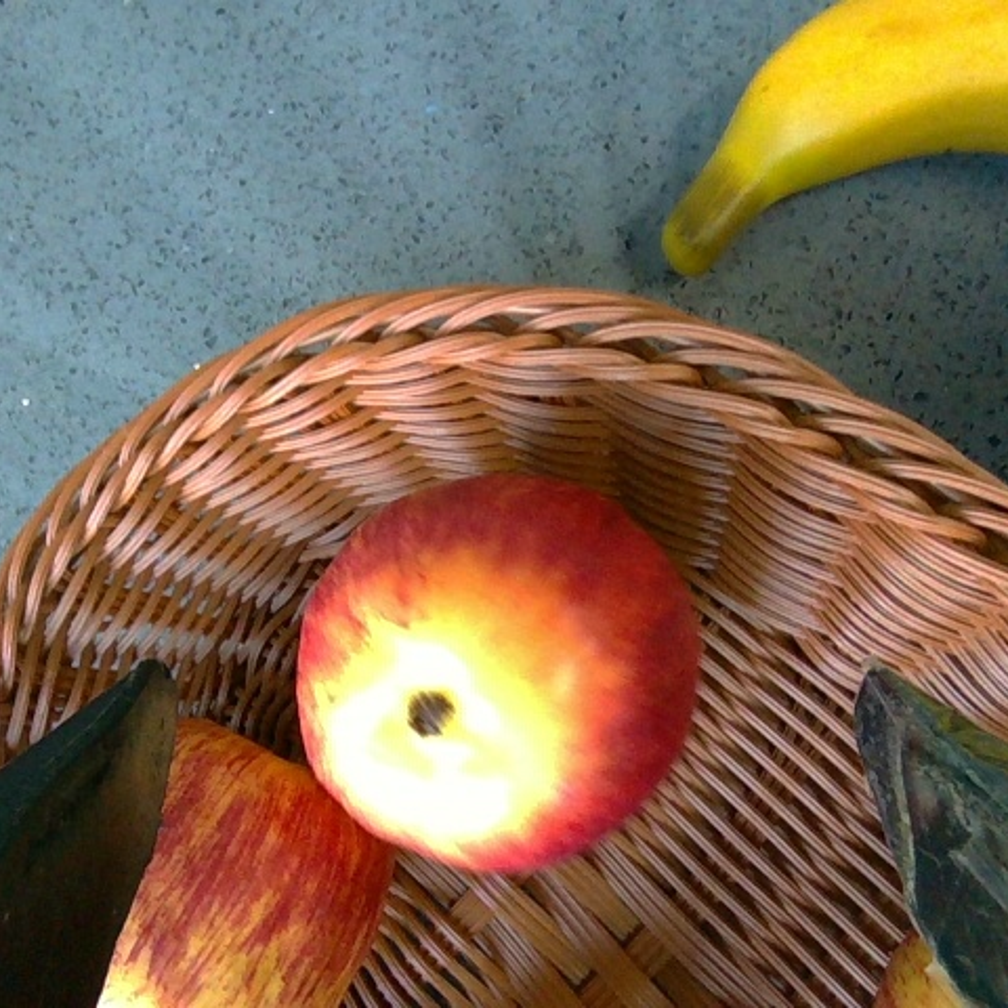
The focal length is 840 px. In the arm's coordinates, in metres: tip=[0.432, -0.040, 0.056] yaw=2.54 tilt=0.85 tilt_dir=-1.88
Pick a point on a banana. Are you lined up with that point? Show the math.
Banana: at (878, 82)
Where the gripper would land if lowered vertically: (551, 708)
Gap right in the image ≈ 0.071 m
Gap up in the image ≈ 0.139 m
Image right, in the arm's axes = (cos(yaw), sin(yaw)) = (cos(2.54), sin(2.54)) = (-0.824, 0.566)
Image up, in the arm's axes = (-sin(yaw), cos(yaw)) = (-0.566, -0.824)
Move = gap right × image right + gap up × image up = 0.071 × (-0.824, 0.566) + 0.139 × (-0.566, -0.824) = (-0.137, -0.074) m
Target = tip + move = (0.432, -0.040) + (-0.137, -0.074) = (0.295, -0.114) m
Distance to move = √((-0.137)² + (-0.074)²) = 0.156 m
Lined up (within 0.02 m)? 0.156 ≥ 0.02, so no
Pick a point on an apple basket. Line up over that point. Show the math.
Apple basket: at (836, 536)
Where the gripper would land if lowered vertically: (551, 708)
Gap right in the image ≈ 0.049 m
Gap up in the image ≈ 0.033 m
Image right, in the arm's axes = (cos(yaw), sin(yaw)) = (cos(2.54), sin(2.54)) = (-0.824, 0.566)
Image up, in the arm's axes = (-sin(yaw), cos(yaw)) = (-0.566, -0.824)
Move = gap right × image right + gap up × image up = 0.049 × (-0.824, 0.566) + 0.033 × (-0.566, -0.824) = (-0.059, 0.001) m
Target = tip + move = (0.432, -0.040) + (-0.059, 0.001) = (0.373, -0.039) m
Distance to move = √((-0.059)² + 0.001²) = 0.059 m
Lined up to begin with (within 0.02 m)? 0.059 ≥ 0.02, so no
